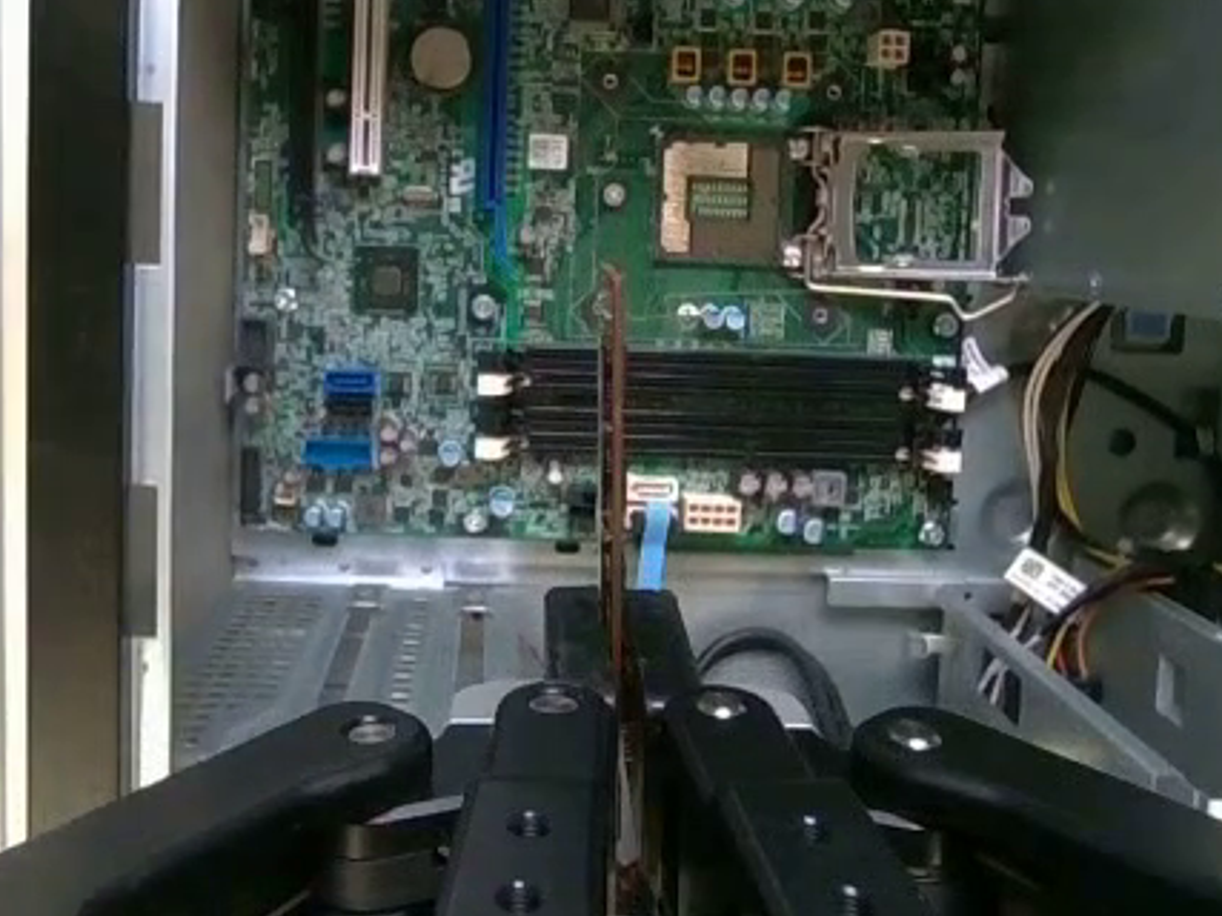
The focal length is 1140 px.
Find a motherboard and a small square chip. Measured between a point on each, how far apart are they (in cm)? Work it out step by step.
Motherboard: pixel (545, 58), depth ≈ 37.4 cm
Small square chip: pixel (387, 273), depth ≈ 37.7 cm
Offset across the image ≈ 8.8 cm
Depth offset = 37.7 - 37.4 = 0.3 cm
Distance = √(offset across the image² + depth offset²) = √(8.8² + 0.3²) = 8.8 cm
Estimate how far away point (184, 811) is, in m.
0.096
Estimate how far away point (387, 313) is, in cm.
37.9
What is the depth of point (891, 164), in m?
0.378
